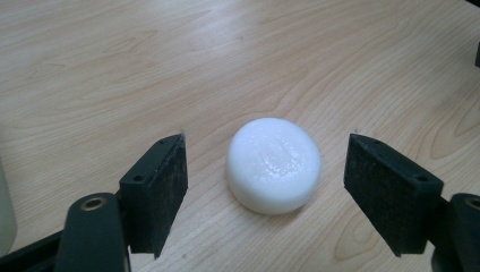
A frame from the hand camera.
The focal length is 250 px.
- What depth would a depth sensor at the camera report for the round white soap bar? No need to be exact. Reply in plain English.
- The round white soap bar is at a depth of 158 mm.
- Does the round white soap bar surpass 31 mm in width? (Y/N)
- Y
